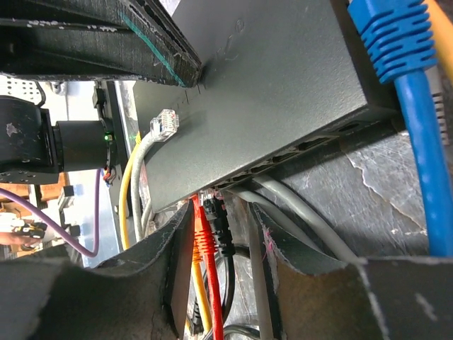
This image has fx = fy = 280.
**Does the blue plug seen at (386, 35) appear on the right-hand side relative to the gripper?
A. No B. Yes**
B. Yes

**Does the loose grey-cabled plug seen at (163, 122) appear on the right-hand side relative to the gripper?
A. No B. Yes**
A. No

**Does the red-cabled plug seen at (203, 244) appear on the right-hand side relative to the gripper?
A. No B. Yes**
A. No

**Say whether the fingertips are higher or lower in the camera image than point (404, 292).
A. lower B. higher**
B. higher

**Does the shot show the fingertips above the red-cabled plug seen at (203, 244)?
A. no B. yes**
B. yes

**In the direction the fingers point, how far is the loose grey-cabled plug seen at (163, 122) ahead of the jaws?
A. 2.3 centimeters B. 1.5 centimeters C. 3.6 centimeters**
C. 3.6 centimeters

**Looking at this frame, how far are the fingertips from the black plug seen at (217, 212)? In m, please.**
0.003 meters

